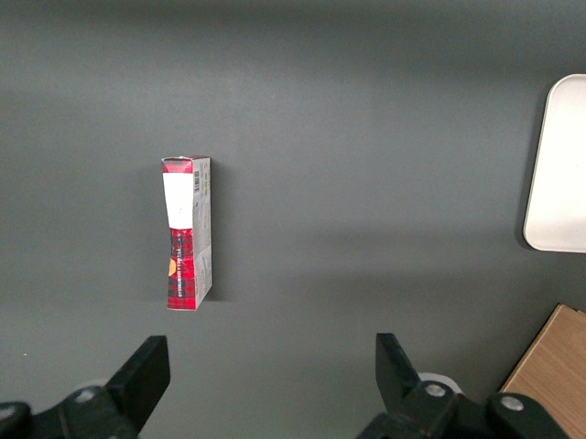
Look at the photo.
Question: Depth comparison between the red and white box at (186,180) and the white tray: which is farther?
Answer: white tray

